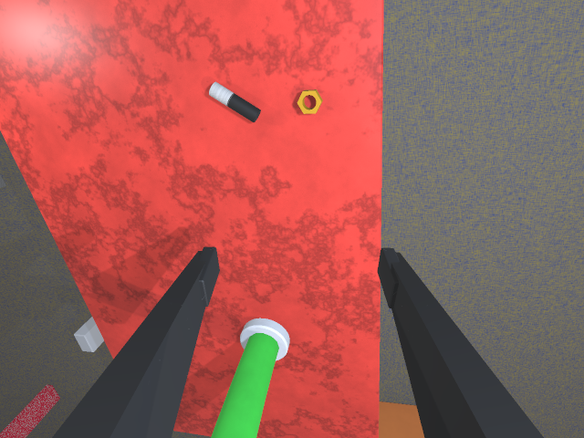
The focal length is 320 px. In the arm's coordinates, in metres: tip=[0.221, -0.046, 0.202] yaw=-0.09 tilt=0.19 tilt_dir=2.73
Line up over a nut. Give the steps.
Nut: at (302, 103)
Going straight down, the gripper lands at: (340, 128)
Error right in the picture ≈ -0.047 m
Error up in the picture ≈ 0.030 m
Picture right, in the arm's axes = (cos(yaw), sin(yaw)) = (cos(-0.09), sin(-0.09)) = (0.996, -0.090)
Picture up, in the arm's axes = (-sin(yaw), cos(yaw)) = (0.090, 0.996)
Move = error right * picture right + error up * picture up = -0.047 * (0.996, -0.090) + 0.030 * (0.090, 0.996) = (-0.044, 0.034) m
Target = tip + move = (0.221, -0.046) + (-0.044, 0.034) = (0.177, -0.012) m
Distance to move = sqrt((-0.044)^2 + 0.034^2) = 0.056 m
Lined up before moving (within 0.02 m)? 0.056 >= 0.02, so no
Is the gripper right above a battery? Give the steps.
Battery: at (234, 102)
Going straight down, the gripper lands at: (340, 128)
Error right in the picture ≈ -0.130 m
Error up in the picture ≈ 0.030 m
Picture right, in the arm's axes = (cos(yaw), sin(yaw)) = (cos(-0.09), sin(-0.09)) = (0.996, -0.090)
Picture up, in the arm's axes = (-sin(yaw), cos(yaw)) = (0.090, 0.996)
Move = error right * picture right + error up * picture up = -0.130 * (0.996, -0.090) + 0.030 * (0.090, 0.996) = (-0.127, 0.042) m
Target = tip + move = (0.221, -0.046) + (-0.127, 0.042) = (0.094, -0.004) m
Distance to move = sqrt((-0.127)^2 + 0.042^2) = 0.134 m
Lined up (within 0.02 m)? 0.134 >= 0.02, so no
